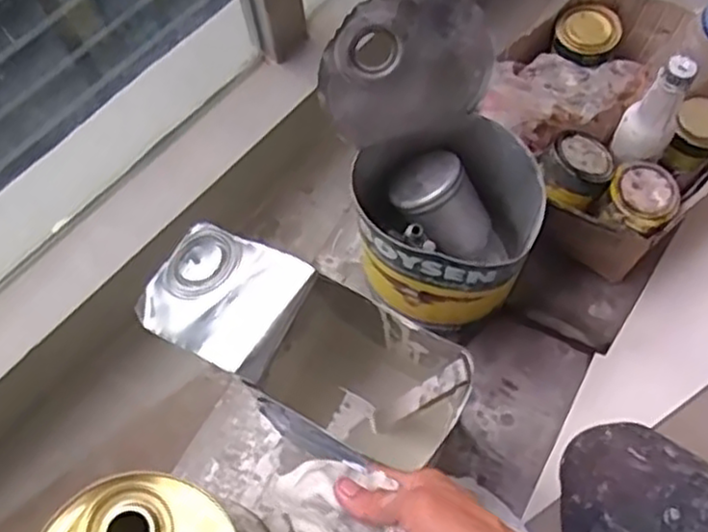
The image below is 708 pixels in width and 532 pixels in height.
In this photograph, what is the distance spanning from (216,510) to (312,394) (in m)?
0.19

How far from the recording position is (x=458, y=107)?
25.69 inches

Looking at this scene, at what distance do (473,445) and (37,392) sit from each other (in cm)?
46.3

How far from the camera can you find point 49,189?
0.73 meters

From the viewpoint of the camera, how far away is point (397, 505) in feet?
1.40

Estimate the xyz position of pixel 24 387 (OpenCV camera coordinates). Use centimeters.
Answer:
(-34.9, 12.9, 78.9)

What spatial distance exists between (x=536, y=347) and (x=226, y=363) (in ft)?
1.23

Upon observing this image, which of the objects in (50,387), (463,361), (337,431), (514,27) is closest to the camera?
(463,361)

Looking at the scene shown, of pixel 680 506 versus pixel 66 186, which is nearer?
pixel 680 506

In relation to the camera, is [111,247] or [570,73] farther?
[570,73]

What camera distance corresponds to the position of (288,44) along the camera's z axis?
0.79m

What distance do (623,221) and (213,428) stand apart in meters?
0.48

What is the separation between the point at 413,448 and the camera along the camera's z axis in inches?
27.62

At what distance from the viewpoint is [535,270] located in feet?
2.62

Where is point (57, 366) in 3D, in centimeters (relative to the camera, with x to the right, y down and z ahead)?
(-31.6, 10.7, 79.2)

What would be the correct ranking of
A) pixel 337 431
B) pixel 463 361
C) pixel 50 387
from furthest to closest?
pixel 50 387, pixel 337 431, pixel 463 361

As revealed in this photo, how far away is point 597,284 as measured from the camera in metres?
0.79

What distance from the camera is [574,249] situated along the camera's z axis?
30.63 inches

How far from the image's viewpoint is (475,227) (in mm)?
718

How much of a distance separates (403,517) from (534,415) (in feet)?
1.20

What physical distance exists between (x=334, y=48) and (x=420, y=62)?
0.234ft

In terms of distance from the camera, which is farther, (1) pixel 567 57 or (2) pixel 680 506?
(1) pixel 567 57

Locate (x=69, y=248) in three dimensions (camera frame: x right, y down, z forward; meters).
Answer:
(-0.281, -0.018, 0.735)
